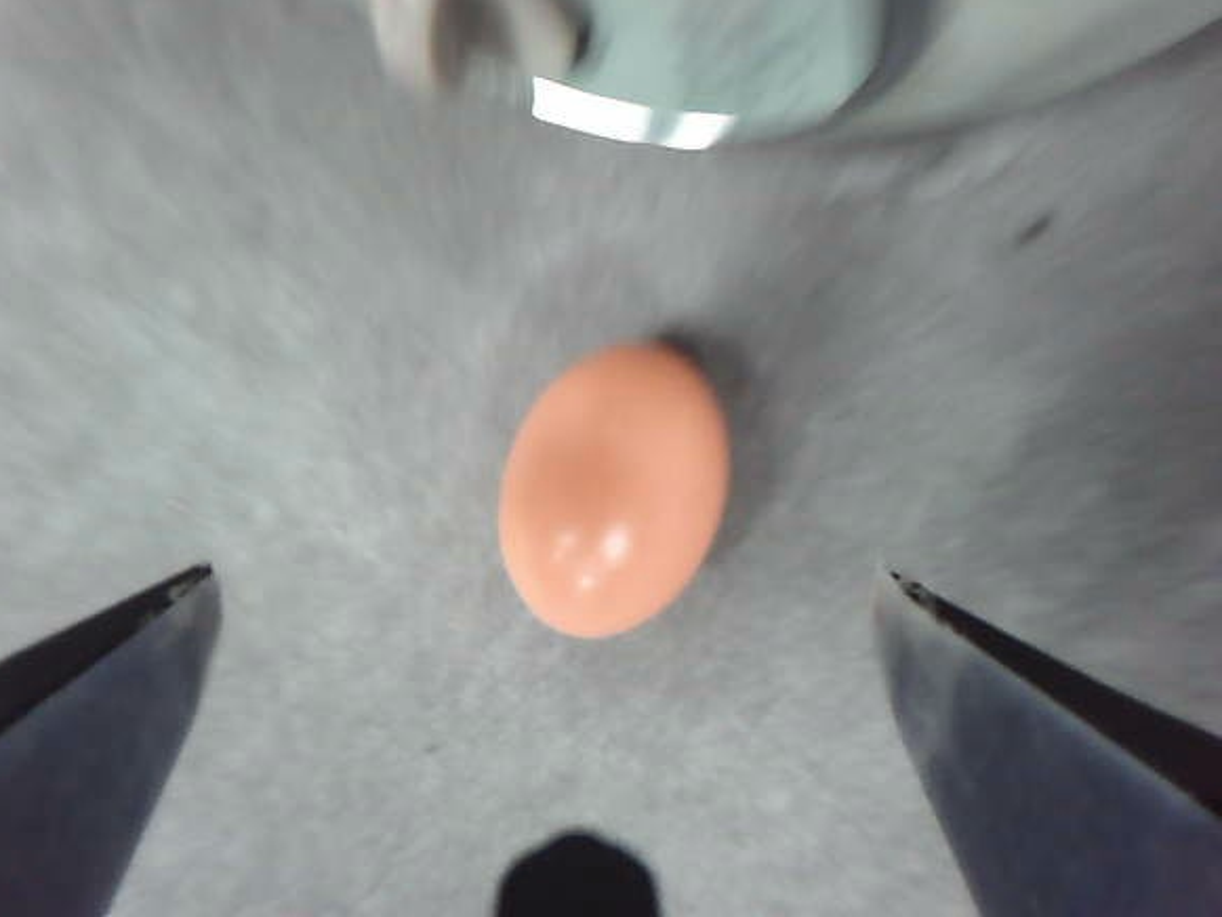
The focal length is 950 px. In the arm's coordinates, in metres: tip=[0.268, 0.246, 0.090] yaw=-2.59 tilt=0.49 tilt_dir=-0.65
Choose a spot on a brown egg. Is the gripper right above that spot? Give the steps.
Brown egg: at (617, 474)
Where the gripper would land: (605, 567)
Offset right in the image ≈ 0.002 m
Offset up in the image ≈ 0.018 m
Image right, in the arm's axes = (cos(yaw), sin(yaw)) = (cos(-2.59), sin(-2.59)) = (-0.852, -0.524)
Image up, in the arm's axes = (-sin(yaw), cos(yaw)) = (0.524, -0.852)
Move = offset right × image right + offset up × image up = 0.002 × (-0.852, -0.524) + 0.018 × (0.524, -0.852) = (0.008, -0.016) m
Goal = tip + move = (0.268, 0.246) + (0.008, -0.016) = (0.276, 0.230) m
Distance to move = √(0.008² + (-0.016)²) = 0.018 m
Lined up (within 0.02 m)? 0.018 < 0.02, so yes
